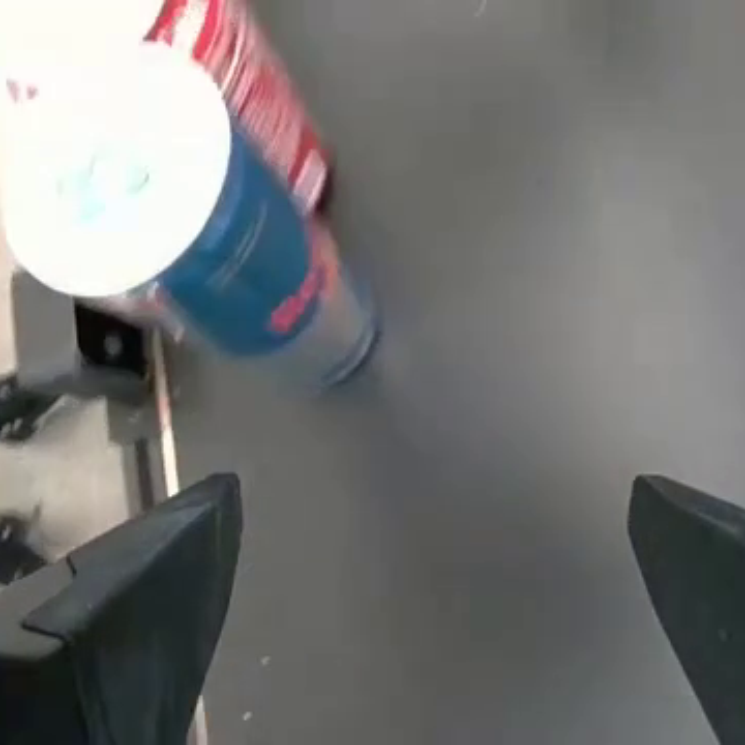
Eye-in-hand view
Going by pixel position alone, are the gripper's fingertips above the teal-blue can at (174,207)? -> No.
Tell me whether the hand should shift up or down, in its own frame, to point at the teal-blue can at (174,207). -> Up.
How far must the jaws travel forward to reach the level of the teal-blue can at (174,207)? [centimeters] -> 4.1 centimeters.
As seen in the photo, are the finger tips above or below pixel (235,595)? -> Above.
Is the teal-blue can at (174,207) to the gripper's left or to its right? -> Left.
